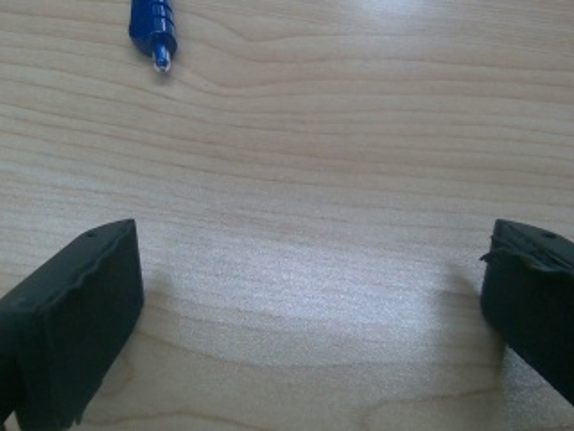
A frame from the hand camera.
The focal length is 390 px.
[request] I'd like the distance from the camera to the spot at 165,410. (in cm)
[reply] From the viewpoint of this photo, the spot at 165,410 is 8.8 cm away.
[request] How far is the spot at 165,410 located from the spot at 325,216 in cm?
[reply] The vector from the spot at 165,410 to the spot at 325,216 has a length of 6.4 cm.
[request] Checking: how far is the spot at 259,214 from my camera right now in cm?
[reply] By my estimate, the spot at 259,214 is 11.2 cm from the camera.
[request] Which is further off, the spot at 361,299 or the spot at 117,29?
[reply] Comparing the spot at 361,299 with the spot at 117,29, the object at greater depth is the spot at 117,29.
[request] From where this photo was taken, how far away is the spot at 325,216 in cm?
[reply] The spot at 325,216 appears at a camera distance of 11.2 cm.
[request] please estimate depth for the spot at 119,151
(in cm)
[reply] The distance from the camera to the spot at 119,151 is 12.1 cm.
